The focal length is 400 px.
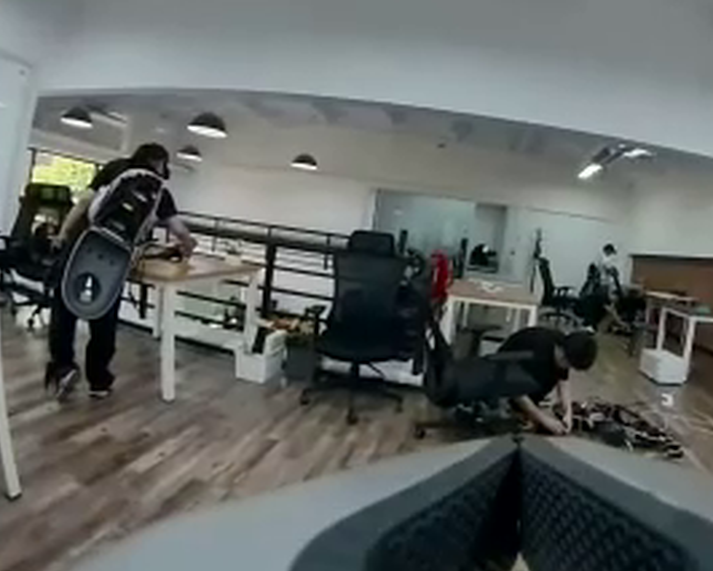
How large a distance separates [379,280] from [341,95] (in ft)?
4.914

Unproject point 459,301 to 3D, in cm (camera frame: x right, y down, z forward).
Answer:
(86.0, 14.7, 340.1)

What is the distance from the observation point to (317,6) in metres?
3.101

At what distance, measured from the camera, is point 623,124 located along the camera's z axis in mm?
2465

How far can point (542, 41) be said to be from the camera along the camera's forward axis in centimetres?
259.6

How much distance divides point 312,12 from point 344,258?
6.912 ft

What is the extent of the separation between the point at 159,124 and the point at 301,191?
311.4cm

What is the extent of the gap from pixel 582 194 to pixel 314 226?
3.804 m

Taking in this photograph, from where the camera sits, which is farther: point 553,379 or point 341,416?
point 341,416

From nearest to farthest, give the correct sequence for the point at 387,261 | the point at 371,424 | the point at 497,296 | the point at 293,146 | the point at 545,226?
the point at 371,424 → the point at 387,261 → the point at 497,296 → the point at 545,226 → the point at 293,146

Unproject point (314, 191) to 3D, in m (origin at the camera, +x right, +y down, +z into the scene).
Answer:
(-0.617, -1.314, 5.897)

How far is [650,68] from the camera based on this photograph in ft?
7.683

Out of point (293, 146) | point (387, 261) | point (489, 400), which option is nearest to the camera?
point (489, 400)

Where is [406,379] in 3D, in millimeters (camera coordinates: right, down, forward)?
(359, 729, 3154)

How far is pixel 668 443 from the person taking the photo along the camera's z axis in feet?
6.533

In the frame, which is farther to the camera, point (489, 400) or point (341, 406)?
point (341, 406)

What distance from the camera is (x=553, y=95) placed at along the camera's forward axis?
8.581 ft

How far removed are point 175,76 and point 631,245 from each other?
5.701 metres

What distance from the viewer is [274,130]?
5.979 meters

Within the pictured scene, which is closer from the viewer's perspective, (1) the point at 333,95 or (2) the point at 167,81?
(1) the point at 333,95

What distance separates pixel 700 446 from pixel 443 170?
4421mm

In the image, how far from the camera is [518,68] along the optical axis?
2677 mm

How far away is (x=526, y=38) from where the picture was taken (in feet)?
8.636
